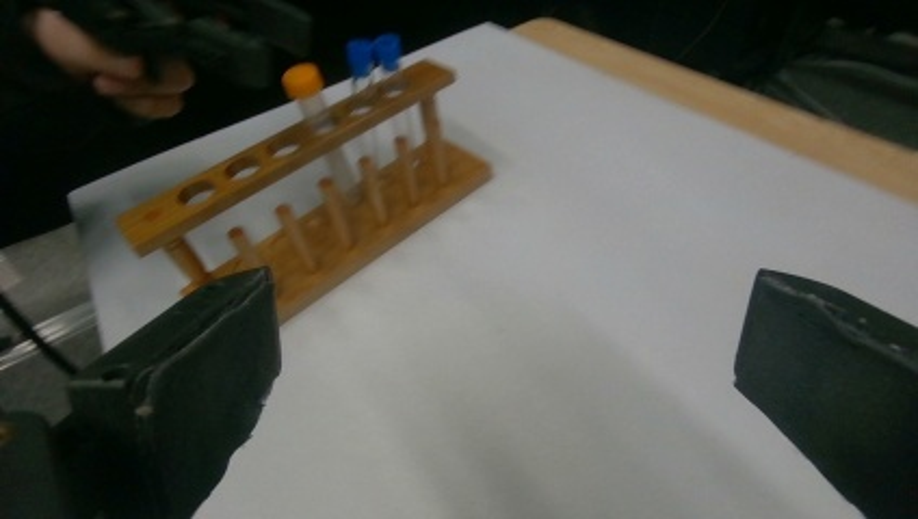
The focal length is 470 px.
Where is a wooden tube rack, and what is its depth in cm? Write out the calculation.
Position in the image: (325, 243)
Opposite edges: (186, 275), (445, 140)
Span in the image = sqrt((445 - 186)^2 + (275 - 140)^2) = 292 px
Actual span: about 19.8 cm
Depth = focal length * actual span / span in the image = 470 * 19.8 / 292 = 31.9 cm
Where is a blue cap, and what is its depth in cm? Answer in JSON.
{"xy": [358, 46], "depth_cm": 30.2}
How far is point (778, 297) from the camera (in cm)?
7.5
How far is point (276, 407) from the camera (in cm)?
27.0
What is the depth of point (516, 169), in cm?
39.8
